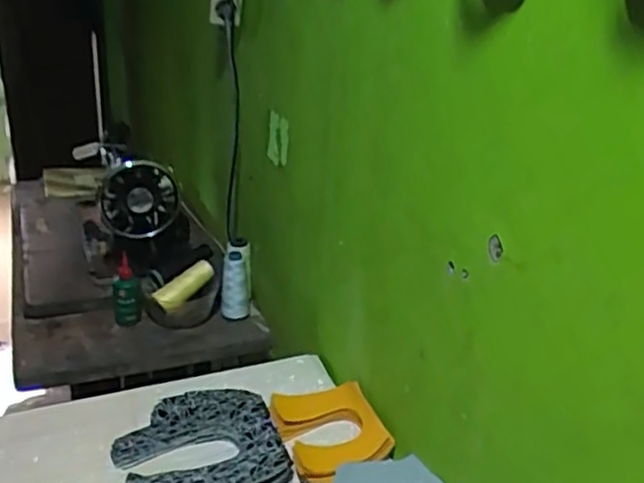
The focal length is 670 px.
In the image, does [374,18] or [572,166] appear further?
[374,18]

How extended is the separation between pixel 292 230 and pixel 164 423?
1.216 ft

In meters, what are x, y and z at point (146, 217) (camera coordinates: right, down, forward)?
(-0.296, -0.040, 1.128)

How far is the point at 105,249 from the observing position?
1.236 metres

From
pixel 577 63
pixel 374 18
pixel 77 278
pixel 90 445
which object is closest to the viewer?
pixel 577 63

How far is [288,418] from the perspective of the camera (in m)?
0.869

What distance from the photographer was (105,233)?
4.365 ft

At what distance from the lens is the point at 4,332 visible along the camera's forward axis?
92.35 inches

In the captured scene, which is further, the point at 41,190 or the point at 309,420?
the point at 41,190

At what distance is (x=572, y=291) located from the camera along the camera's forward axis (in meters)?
0.506

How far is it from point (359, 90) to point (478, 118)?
20.3 cm

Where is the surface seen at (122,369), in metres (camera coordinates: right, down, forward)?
(-0.299, 0.193, 1.004)

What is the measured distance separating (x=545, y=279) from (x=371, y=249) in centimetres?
32.8

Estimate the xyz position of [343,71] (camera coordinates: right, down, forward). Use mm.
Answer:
(25, -205, 805)

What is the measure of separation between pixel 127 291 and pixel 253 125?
1.112 ft

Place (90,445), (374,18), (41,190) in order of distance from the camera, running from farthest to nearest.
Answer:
(41,190) → (90,445) → (374,18)

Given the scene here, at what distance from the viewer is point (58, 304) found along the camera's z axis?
110.9cm

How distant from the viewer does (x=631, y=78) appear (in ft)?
1.426

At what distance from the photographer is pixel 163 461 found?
803 millimetres

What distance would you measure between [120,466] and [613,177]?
24.68 inches

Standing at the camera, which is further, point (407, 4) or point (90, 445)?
point (90, 445)

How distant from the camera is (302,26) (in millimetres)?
838

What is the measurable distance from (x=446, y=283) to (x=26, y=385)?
63.2cm
